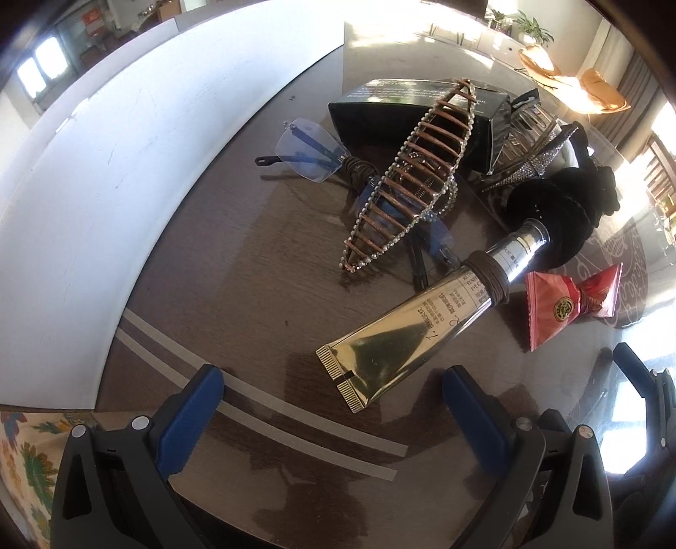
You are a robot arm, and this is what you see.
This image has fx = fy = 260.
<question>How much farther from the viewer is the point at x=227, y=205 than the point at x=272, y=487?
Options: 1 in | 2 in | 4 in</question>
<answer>2 in</answer>
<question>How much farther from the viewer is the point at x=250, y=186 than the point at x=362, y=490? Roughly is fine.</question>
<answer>2 in</answer>
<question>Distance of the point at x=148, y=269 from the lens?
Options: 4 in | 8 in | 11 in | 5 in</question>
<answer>5 in</answer>
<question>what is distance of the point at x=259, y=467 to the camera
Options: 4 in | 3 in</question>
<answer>4 in</answer>
